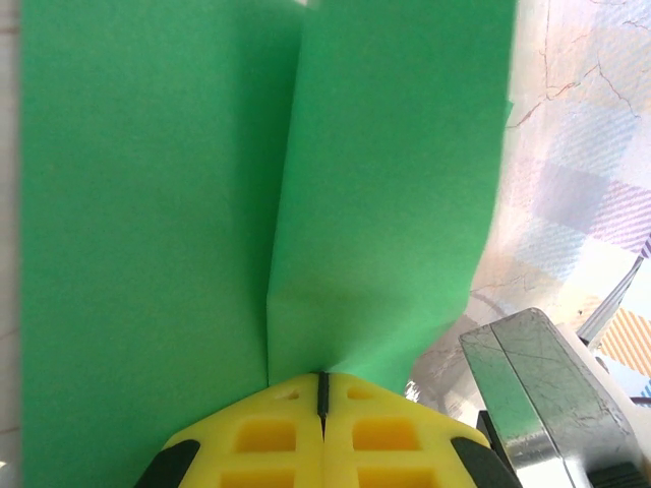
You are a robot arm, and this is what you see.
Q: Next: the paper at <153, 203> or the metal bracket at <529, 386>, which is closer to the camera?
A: paper
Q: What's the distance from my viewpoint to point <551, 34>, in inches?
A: 3.9
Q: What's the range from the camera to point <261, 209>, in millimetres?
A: 62
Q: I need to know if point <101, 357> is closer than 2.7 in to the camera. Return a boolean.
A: true
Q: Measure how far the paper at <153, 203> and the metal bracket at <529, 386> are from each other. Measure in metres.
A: 0.085
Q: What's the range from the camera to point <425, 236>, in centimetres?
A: 8.3
